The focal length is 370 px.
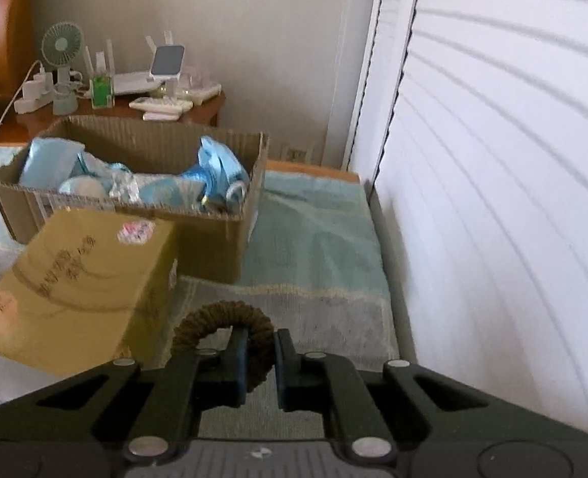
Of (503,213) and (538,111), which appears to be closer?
(538,111)

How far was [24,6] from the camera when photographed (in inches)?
24.51

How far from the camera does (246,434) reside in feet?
0.602

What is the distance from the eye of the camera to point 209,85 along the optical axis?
81.6cm

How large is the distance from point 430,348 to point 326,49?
0.808 metres

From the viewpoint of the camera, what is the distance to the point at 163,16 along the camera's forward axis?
31.19 inches

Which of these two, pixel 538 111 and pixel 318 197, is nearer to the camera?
pixel 538 111

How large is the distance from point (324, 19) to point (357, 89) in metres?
0.192

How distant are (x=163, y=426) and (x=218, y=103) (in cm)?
86.2

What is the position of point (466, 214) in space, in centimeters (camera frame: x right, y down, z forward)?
(10.9, -1.6, 22.0)

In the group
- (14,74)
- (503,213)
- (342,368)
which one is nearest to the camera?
(342,368)

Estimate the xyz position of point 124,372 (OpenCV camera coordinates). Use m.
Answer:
(-0.039, 0.031, 0.077)

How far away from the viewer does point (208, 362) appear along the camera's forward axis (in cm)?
9.4

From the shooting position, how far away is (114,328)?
16.4 centimetres

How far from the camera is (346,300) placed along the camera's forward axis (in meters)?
0.276

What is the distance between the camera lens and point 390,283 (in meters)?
0.338

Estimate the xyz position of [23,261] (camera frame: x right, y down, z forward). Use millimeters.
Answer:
(-161, 13, 184)

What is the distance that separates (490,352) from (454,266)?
73 millimetres

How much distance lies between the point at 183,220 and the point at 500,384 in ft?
0.695

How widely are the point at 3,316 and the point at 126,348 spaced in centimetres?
7.2

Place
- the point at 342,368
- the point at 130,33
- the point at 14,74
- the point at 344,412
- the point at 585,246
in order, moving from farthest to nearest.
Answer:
1. the point at 130,33
2. the point at 14,74
3. the point at 585,246
4. the point at 342,368
5. the point at 344,412

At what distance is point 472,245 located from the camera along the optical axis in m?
0.209

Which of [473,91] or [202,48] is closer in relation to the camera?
[473,91]
